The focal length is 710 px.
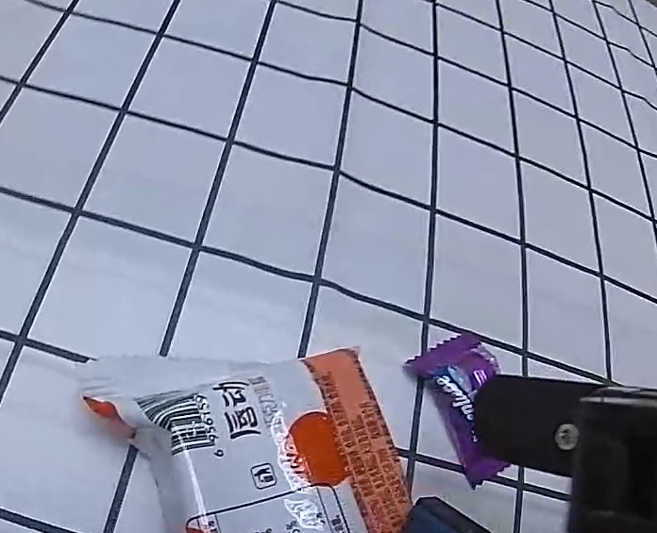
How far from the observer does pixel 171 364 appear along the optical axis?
0.17 m

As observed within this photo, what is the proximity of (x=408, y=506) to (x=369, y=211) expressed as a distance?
0.11 metres

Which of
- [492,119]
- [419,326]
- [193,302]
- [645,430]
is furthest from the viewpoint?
[492,119]

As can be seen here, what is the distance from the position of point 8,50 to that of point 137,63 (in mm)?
49

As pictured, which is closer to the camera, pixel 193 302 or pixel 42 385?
pixel 42 385

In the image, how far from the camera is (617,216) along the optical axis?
296mm

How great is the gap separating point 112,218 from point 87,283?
0.081ft

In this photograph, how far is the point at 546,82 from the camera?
1.097ft

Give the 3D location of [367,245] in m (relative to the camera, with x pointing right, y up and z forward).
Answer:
(0.013, 0.007, 0.235)

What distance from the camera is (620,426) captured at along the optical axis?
9.3 cm

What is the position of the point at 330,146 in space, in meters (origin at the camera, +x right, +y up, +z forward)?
(0.002, 0.043, 0.255)

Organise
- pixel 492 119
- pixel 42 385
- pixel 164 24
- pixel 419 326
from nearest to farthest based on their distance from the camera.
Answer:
1. pixel 42 385
2. pixel 419 326
3. pixel 164 24
4. pixel 492 119

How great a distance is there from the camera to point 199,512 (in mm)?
140

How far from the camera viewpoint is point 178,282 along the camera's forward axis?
20.3 cm

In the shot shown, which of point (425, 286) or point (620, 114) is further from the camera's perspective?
point (620, 114)

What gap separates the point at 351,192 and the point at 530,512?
121mm

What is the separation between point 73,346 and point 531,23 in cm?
30.5

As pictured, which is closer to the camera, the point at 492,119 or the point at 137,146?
the point at 137,146

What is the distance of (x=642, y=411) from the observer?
92 mm

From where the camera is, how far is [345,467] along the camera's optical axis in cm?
16.0

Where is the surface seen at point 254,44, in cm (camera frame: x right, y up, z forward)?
(-2.7, 9.0, 27.5)

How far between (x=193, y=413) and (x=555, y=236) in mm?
177

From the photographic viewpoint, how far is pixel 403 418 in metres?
0.20
